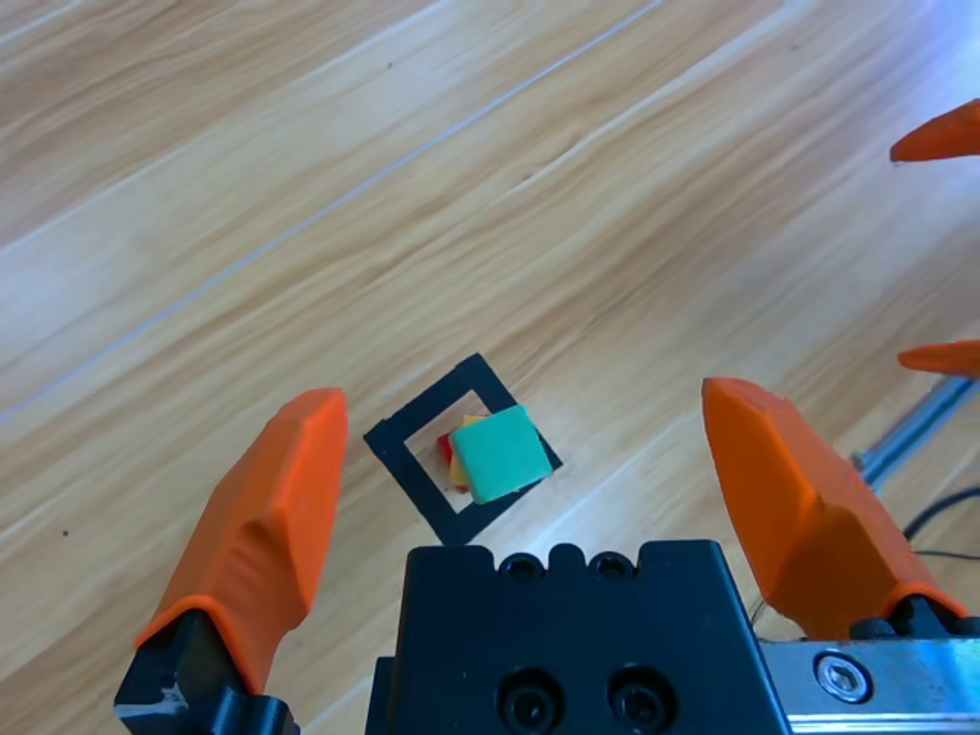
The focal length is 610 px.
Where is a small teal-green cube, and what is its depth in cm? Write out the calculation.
Position in the image: (501, 455)
Edges: (465, 468), (539, 438)
Size in pixels = sqrt((539 - 465)^2 + (468 - 438)^2) = 80 px
True size ≈ 4.1 cm
Depth = focal length * true size / size in pixels = 610 * 4.1 / 80 = 31.3 cm
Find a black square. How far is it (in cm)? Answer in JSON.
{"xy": [454, 527], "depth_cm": 41.7}
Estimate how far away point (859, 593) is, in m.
0.088
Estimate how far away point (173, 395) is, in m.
0.413
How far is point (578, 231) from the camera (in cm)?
46.9
